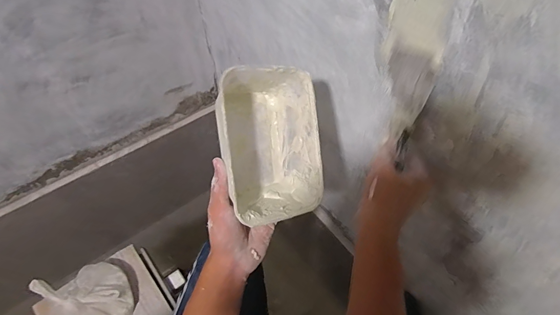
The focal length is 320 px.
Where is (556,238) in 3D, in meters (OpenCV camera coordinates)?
(0.298, 0.088, 0.325)

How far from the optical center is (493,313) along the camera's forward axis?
1.575 feet

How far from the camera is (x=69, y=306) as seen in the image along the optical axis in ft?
1.923

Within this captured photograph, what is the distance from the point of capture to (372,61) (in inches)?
16.31

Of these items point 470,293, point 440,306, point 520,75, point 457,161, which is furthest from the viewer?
point 440,306

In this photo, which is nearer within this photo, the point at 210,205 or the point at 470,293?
the point at 210,205

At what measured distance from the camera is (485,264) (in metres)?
0.438

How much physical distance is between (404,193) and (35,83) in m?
0.723

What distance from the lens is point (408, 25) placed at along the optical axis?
1.128 feet

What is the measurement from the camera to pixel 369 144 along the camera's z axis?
1.671ft

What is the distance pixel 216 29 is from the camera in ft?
2.591

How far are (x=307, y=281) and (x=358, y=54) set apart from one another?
4.737 ft

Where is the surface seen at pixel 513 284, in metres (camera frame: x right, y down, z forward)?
(0.317, 0.172, 0.412)

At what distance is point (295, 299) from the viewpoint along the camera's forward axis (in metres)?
1.647

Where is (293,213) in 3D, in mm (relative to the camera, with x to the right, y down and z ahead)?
(17, 67, 380)

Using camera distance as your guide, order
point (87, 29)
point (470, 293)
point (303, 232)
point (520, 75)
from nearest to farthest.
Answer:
1. point (520, 75)
2. point (470, 293)
3. point (87, 29)
4. point (303, 232)

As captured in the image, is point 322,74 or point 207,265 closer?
point 207,265

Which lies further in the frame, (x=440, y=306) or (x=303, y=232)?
(x=303, y=232)

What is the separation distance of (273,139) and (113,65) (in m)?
0.500

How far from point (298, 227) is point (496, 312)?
1225 millimetres

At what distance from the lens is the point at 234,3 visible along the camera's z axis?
64.2cm

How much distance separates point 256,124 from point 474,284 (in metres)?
0.416

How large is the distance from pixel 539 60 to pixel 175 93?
824 millimetres
